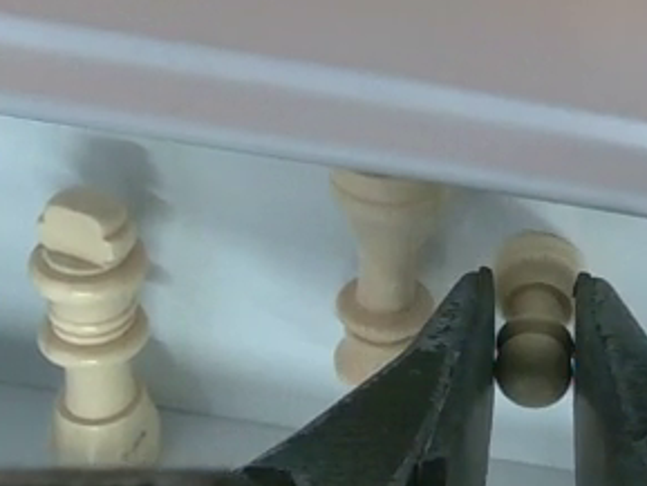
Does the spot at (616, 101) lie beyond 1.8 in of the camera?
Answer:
Yes.
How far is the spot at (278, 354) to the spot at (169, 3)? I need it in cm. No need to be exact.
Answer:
Around 9 cm.
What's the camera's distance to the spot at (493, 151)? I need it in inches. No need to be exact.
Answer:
Around 3 in.
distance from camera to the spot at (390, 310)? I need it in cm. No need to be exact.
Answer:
Around 15 cm.
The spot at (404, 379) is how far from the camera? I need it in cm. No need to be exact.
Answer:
Around 10 cm.
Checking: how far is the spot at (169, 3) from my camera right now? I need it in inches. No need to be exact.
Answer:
Around 4 in.
